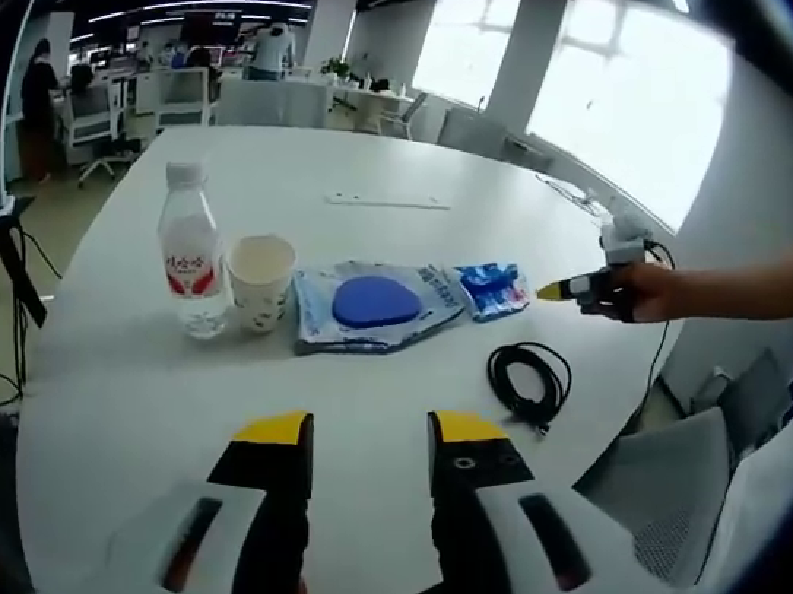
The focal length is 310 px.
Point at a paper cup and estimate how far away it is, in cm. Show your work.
Location: (263, 260)
Edges: (262, 237), (262, 332)
Size in pixels = 332 - 237 = 95 px
True size ≈ 9.4 cm
Distance from the camera = focal length · true size / size in pixels = 310 · 9.4 / 95 = 30.7 cm
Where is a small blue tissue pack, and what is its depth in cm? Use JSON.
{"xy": [494, 288], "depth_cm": 43.6}
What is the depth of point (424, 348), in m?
0.338
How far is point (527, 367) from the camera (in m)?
0.347
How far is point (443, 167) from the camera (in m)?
0.973
